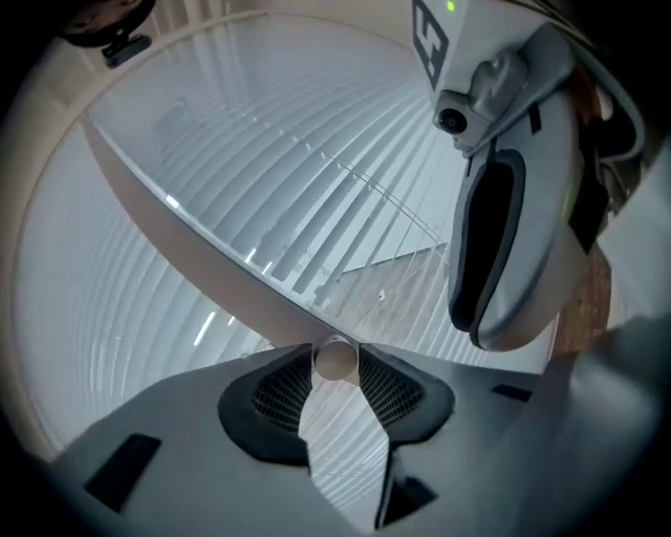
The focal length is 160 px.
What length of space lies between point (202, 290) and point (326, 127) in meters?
0.273

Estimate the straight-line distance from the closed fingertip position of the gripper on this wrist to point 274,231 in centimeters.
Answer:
13.3

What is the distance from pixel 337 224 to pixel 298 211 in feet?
0.161

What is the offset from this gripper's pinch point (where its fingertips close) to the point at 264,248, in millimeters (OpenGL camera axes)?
(-85, 76, -51)

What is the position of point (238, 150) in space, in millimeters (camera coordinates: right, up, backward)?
(-127, 155, -158)

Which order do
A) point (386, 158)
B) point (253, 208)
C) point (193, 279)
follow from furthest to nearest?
point (386, 158)
point (253, 208)
point (193, 279)

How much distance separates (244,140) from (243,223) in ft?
0.422

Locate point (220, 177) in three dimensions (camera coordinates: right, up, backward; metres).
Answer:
(-0.140, 0.111, -0.151)

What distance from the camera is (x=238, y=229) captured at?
0.153 m

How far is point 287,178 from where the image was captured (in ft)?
0.571

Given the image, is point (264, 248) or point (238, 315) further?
point (264, 248)

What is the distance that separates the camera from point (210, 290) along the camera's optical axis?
0.349ft

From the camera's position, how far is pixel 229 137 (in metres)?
0.156

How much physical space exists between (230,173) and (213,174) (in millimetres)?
23

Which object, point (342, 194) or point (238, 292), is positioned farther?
point (342, 194)

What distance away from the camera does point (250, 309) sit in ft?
0.361

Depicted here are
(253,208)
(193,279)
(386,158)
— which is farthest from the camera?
(386,158)

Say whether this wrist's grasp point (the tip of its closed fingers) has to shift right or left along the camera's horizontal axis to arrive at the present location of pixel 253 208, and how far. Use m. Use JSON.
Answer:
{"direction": "left", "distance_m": 0.100}

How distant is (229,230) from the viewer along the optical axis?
15.0 centimetres

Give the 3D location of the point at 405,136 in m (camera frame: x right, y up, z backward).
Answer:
(0.140, 0.268, -0.250)

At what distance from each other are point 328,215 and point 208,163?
6.89 inches

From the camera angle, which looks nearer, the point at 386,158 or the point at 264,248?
the point at 264,248

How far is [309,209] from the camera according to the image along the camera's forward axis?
0.591ft

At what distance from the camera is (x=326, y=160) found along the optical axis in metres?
0.194

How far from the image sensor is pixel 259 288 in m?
0.113

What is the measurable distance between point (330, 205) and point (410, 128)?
293 millimetres
